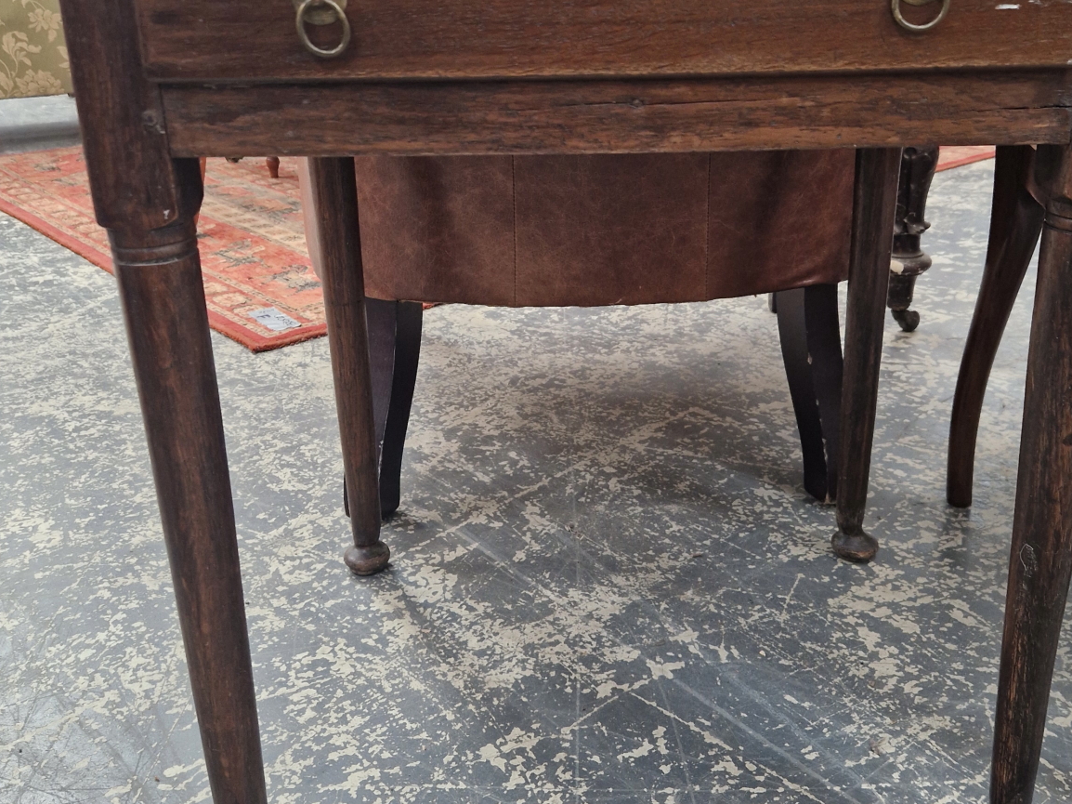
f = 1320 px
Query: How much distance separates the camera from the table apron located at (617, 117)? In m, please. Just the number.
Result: 0.812
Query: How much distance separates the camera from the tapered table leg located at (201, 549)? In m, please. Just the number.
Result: 0.900
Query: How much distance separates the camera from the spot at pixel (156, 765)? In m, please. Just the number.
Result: 1.134
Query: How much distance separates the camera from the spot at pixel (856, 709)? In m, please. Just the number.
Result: 1.198
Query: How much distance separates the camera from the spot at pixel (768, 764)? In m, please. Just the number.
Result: 1.134
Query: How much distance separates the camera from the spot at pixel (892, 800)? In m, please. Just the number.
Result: 1.088
